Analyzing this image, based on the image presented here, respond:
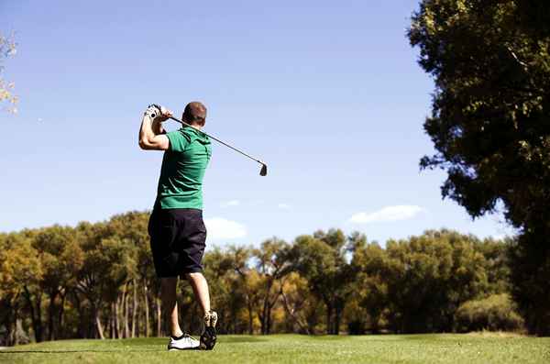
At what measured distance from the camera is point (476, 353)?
22.1ft

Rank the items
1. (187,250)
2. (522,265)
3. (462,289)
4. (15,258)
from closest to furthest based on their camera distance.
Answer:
(187,250) → (522,265) → (15,258) → (462,289)

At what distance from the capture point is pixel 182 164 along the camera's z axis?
7285mm

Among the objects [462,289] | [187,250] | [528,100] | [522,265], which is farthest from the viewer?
[462,289]

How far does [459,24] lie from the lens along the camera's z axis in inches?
880

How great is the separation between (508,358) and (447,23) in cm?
1844

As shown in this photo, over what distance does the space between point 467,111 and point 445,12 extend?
13.4 ft

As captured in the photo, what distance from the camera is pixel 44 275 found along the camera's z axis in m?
63.5

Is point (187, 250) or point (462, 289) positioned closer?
point (187, 250)

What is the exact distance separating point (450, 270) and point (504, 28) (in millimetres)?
57091

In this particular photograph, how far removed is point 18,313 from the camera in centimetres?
7794

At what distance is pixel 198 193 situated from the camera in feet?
24.1

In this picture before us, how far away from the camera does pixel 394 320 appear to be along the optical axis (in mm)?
77062

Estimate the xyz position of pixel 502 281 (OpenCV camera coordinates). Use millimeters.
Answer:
(26249, 11408, 75125)

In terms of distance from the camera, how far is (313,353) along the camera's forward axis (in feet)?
20.7

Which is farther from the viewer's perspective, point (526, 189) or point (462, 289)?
point (462, 289)

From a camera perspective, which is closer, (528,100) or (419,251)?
(528,100)

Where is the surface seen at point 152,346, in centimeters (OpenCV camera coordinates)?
(-166, 222, 883)

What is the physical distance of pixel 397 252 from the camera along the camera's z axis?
77.4 meters

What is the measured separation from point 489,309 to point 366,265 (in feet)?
70.6

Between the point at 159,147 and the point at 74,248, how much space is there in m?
60.2

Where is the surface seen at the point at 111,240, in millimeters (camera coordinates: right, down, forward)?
(-15498, 5557, 61750)

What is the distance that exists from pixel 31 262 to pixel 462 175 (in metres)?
45.7
